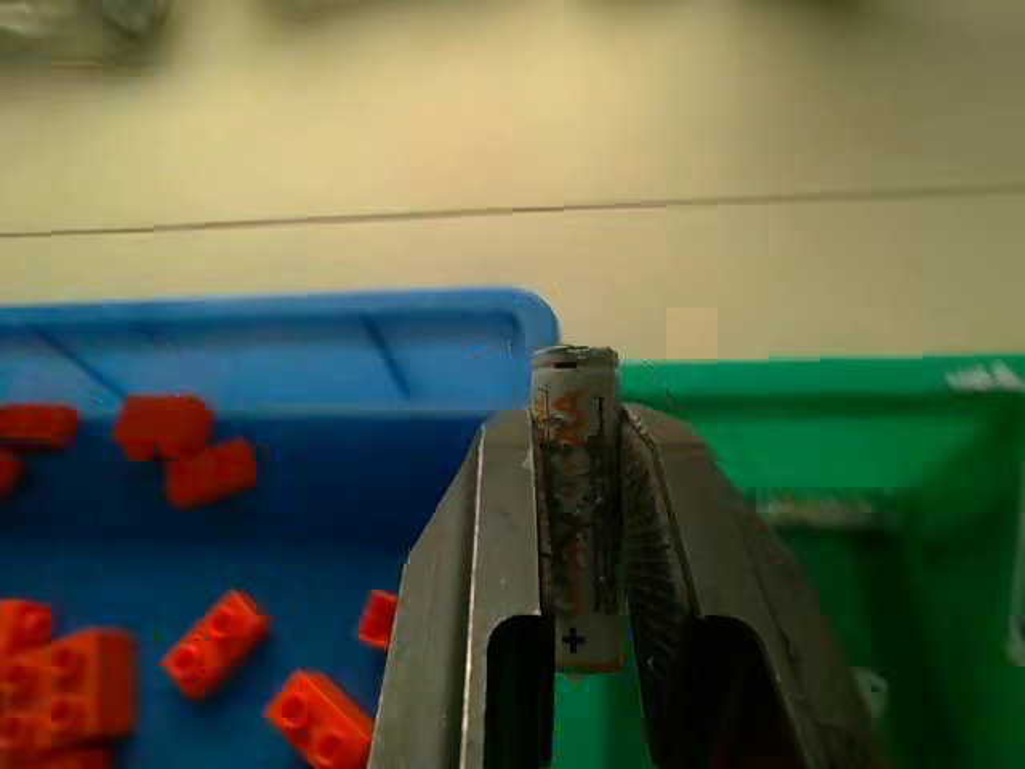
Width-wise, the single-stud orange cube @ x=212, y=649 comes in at 19 mm.
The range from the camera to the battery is 89 mm.
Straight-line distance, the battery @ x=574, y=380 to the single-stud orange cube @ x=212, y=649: 176 mm.
